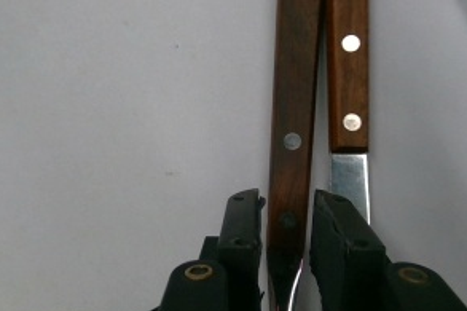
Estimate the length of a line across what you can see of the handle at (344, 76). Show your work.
Physical span ≈ 1.3 cm
Edge pixels: (329, 76), (367, 76)
Span in pixels = 367 - 329 = 38 px
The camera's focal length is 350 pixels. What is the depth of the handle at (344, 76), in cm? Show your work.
Distance from the camera = focal length * physical span / span in pixels = 350 * 1.3 / 38 = 12.0 cm
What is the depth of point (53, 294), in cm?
12.3
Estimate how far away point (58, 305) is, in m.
0.12
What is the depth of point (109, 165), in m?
0.13
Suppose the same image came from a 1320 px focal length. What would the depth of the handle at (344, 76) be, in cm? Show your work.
Distance from the camera = focal length * physical span / span in pixels = 1320 * 1.3 / 38 = 45.2 cm
